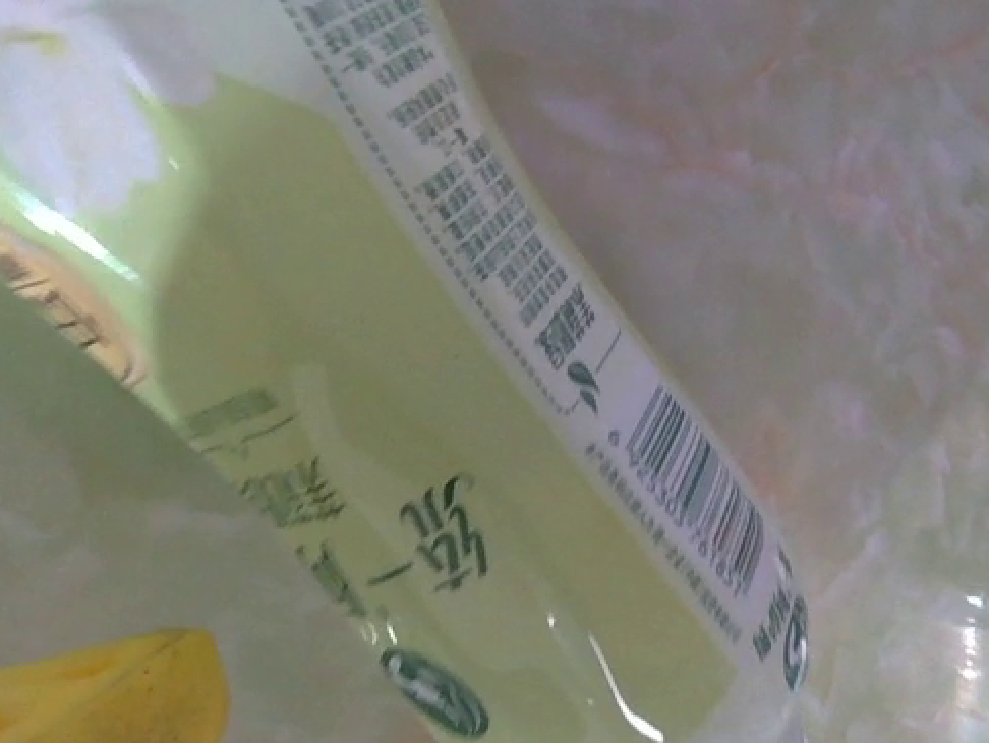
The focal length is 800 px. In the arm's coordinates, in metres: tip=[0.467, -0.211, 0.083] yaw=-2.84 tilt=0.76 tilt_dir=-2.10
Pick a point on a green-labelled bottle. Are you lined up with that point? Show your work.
Green-labelled bottle: pixel (469, 493)
Going straight down, the gripper lands at: (603, 615)
Gap right in the picture: about -0.017 m
Gap up in the picture: about 0.017 m
Picture right, in the arm's axes = (cos(yaw), sin(yaw)) = (cos(-2.84), sin(-2.84)) = (-0.955, -0.297)
Picture up, in the arm's axes = (-sin(yaw), cos(yaw)) = (0.297, -0.955)
Move = gap right * picture right + gap up * picture up = -0.017 * (-0.955, -0.297) + 0.017 * (0.297, -0.955) = (0.021, -0.011) m
New position = tip + move = (0.467, -0.211) + (0.021, -0.011) = (0.488, -0.222) m
Length of the move = sqrt(0.021^2 + (-0.011)^2) = 0.024 m
Lined up (within 0.02 m)? 0.024 >= 0.02, so no
